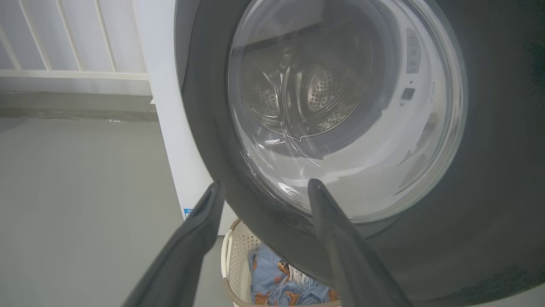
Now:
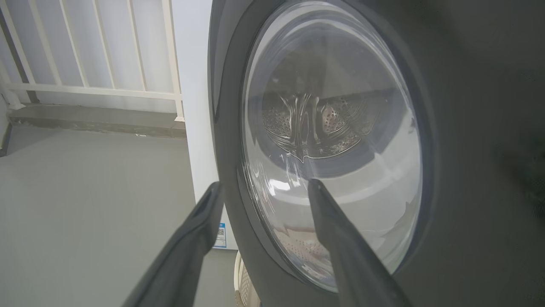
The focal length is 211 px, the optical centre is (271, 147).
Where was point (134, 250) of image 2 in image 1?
[114, 243]
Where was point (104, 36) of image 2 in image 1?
[63, 11]
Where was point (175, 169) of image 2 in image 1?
[154, 156]
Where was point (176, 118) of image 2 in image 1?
[151, 101]
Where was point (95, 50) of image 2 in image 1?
[54, 28]
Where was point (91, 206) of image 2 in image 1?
[65, 199]
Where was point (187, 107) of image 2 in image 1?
[156, 86]
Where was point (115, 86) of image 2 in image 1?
[81, 68]
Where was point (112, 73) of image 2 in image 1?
[76, 53]
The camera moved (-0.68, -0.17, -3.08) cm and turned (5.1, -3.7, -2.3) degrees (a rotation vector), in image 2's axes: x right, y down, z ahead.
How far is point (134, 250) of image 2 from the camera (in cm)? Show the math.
Same point in image 1: (114, 243)
Lens distortion: small
With the camera's turn undone = (114, 243) rotated by (-5.1, 3.7, 2.3) degrees = (124, 255)
Shift in x = 124 − 134 = -10 px
Pixels from centre = 124 − 271 = -147 px
Depth = (focal length × move right − pixels from centre × move ahead) ÷ shift = (211 × (-0.68) − (-147) × (-3.08)) ÷ (-10) = (-143.48 − 452.76) ÷ (-10) = -596.24 ÷ (-10) = 59.6 cm
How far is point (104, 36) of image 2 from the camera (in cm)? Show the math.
Same point in image 1: (63, 11)
Lens distortion: too large to triangulate
Depth ≈ 101.8 cm
